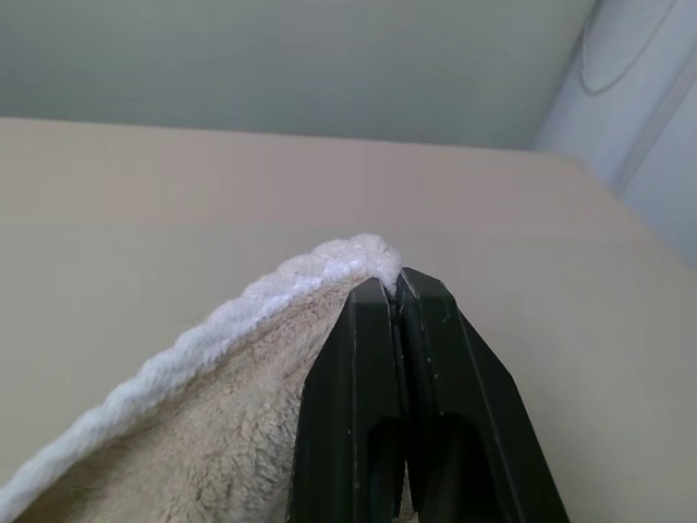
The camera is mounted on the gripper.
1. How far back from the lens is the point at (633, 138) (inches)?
Approx. 25.0 in
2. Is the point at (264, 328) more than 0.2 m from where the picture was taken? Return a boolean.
False
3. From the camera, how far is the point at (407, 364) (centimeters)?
Approx. 7.3 cm
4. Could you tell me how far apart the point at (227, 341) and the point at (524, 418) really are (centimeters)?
Approx. 6.2 cm
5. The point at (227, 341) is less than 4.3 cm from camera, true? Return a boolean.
False
